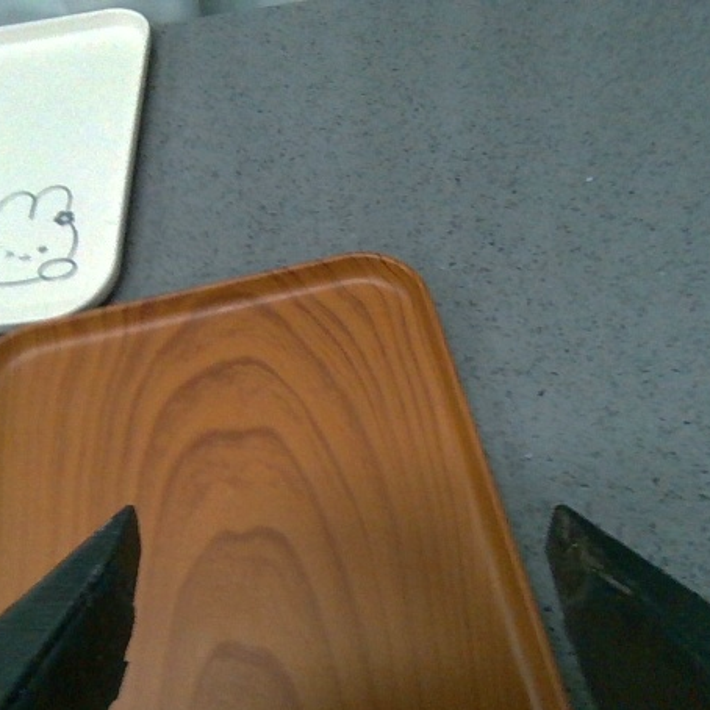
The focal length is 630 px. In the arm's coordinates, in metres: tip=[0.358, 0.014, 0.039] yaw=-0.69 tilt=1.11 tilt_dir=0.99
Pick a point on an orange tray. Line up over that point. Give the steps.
Orange tray: at (333, 593)
Spot straight below the gripper: (383, 661)
Gap right in the image ≈ -0.016 m
Gap up in the image ≈ 0.024 m
Image right, in the arm's axes = (cos(yaw), sin(yaw)) = (cos(-0.69), sin(-0.69)) = (0.771, -0.637)
Image up, in the arm's axes = (-sin(yaw), cos(yaw)) = (0.637, 0.771)
Move = gap right × image right + gap up × image up = -0.016 × (0.771, -0.637) + 0.024 × (0.637, 0.771) = (0.003, 0.029) m
New position = tip + move = (0.358, 0.014) + (0.003, 0.029) = (0.361, 0.043) m
Distance to move = √(0.003² + 0.029²) = 0.029 m
Lined up already (within 0.02 m)? 0.029 ≥ 0.02, so no
